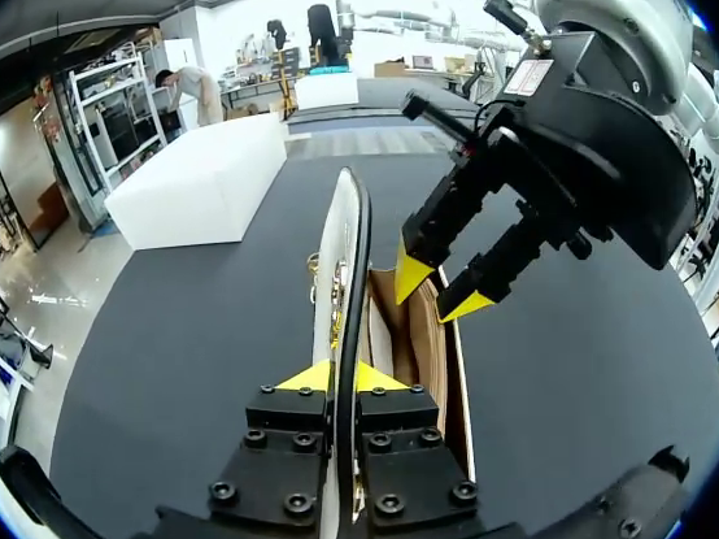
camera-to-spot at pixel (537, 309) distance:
330 millimetres
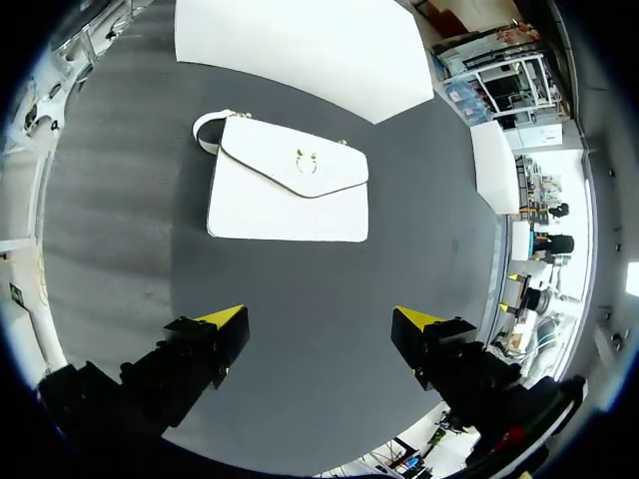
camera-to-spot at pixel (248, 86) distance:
248 millimetres
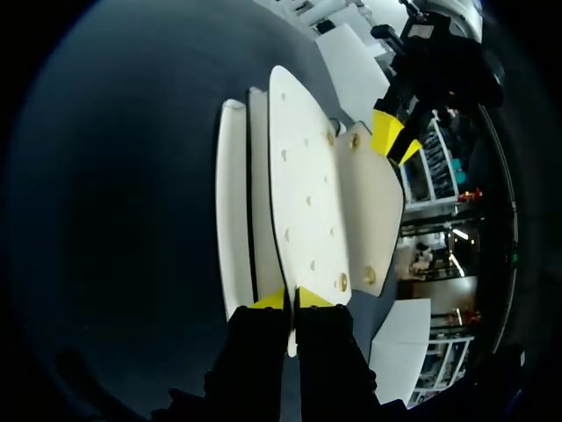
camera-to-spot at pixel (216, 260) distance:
127 millimetres
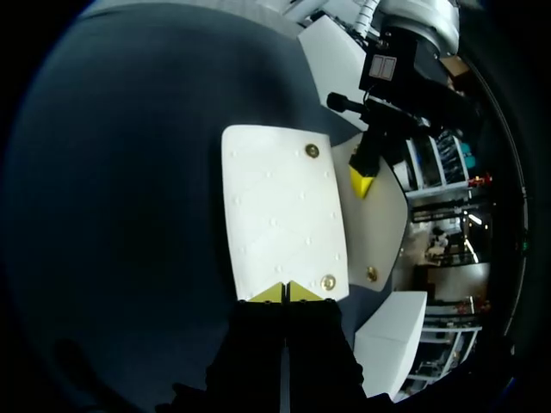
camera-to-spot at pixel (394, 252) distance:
166 millimetres
